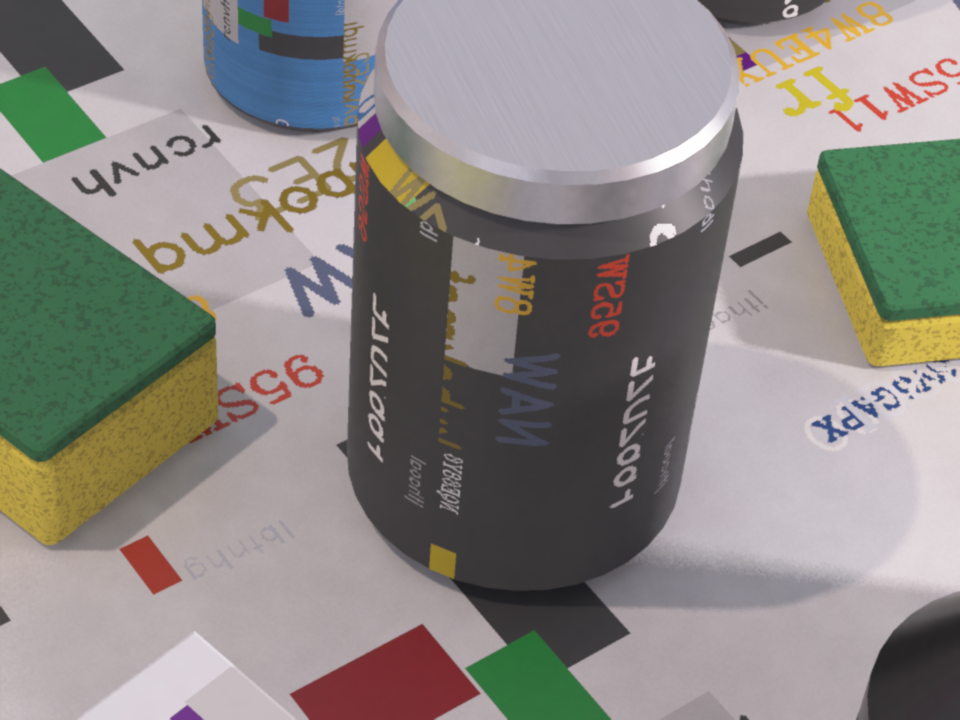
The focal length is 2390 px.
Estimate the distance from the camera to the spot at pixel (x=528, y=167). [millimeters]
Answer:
489 mm
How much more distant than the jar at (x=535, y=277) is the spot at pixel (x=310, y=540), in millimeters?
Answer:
92 mm
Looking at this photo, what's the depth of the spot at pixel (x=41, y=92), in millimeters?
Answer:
705 mm
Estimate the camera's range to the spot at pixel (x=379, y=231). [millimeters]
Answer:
523 mm
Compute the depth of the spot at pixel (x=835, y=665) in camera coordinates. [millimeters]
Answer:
580 mm
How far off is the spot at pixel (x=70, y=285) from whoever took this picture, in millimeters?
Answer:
598 mm
